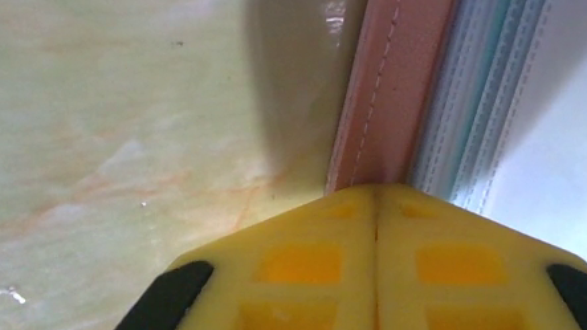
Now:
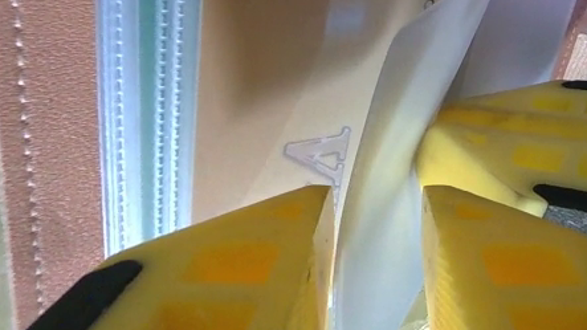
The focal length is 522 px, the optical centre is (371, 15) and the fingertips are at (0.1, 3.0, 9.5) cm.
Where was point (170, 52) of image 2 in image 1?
[506, 57]
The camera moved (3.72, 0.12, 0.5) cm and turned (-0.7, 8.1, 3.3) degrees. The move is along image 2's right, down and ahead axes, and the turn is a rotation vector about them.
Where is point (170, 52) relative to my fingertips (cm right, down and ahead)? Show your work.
Same point in image 1: (506, 57)
Lens distortion: small
Corrected for the turn = (506, 57) rotated by (0.7, -8.1, -3.3) degrees = (431, 44)
Shift in x = 431 - 170 = 261 px
Pixels from centre = 431 - 371 = 60 px
Depth = (focal length · move right - pixels from centre · move ahead) / shift = (522 · 3.72 - 60 · 0.5) / 261 = (1941.84 - 30) / 261 = 1911.84 / 261 = 7.3 cm
Right of the camera = (x - centre x) · depth / focal length = (170 - 371) · 7.3 / 522 = -2.8 cm
Down from the camera = (y - centre y) · depth / focal length = (52 - 15) · 7.3 / 522 = 0.5 cm
From the fingertips = (right, down, depth) - fingertips = (-2.8, 0.5, 7.3) - (0.1, 3.0, 9.5) = (-2.9, -2.5, -2.2) cm
If I closed now, would that point be between the fingertips? no
